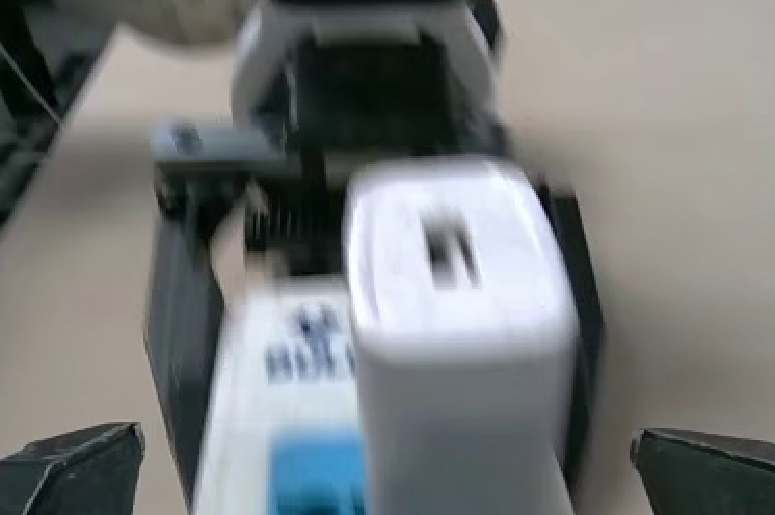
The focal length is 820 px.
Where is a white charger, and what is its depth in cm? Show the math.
Pixel: (464, 310)
Opposite edges: (359, 394), (572, 376)
Size in pixels = sqrt((572 - 359)^2 + (394 - 376)^2) = 214 px
Actual size: about 2.3 cm
Distance = focal length * actual size / size in pixels = 820 * 2.3 / 214 = 8.8 cm
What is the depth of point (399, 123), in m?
0.167
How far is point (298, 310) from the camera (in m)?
0.159
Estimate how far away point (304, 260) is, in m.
0.183
